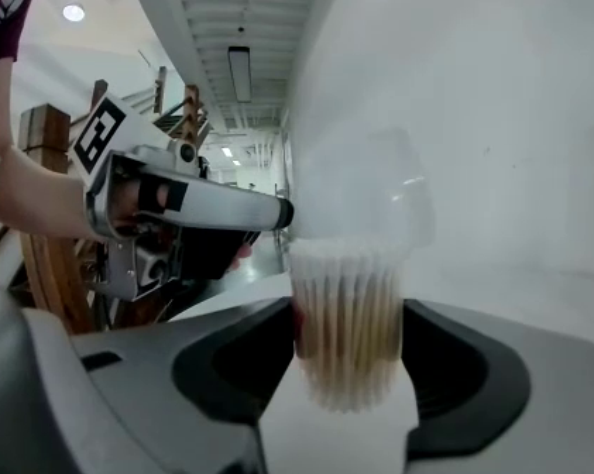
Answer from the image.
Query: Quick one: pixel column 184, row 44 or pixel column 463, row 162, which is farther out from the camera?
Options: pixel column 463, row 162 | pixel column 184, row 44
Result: pixel column 184, row 44
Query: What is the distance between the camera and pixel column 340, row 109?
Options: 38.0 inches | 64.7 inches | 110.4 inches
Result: 38.0 inches
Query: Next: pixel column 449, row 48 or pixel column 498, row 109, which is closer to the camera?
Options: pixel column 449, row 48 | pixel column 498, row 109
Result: pixel column 498, row 109
